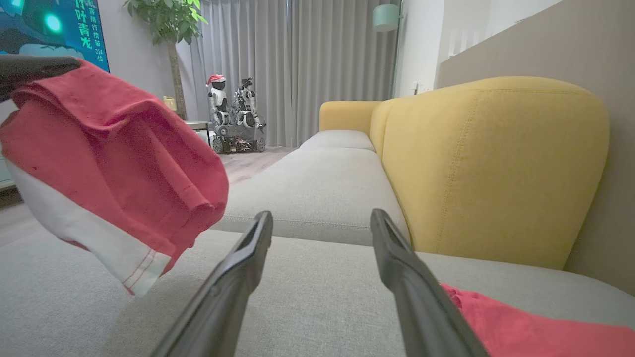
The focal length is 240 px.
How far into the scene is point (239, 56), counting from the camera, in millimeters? 3537 millimeters
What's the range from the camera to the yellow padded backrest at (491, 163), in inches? 17.9 inches
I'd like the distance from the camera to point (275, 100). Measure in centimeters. 368.3 centimeters
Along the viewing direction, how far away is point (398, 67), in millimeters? 3085 millimeters
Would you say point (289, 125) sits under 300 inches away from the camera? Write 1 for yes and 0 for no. 1
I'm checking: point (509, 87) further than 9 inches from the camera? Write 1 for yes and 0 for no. 1
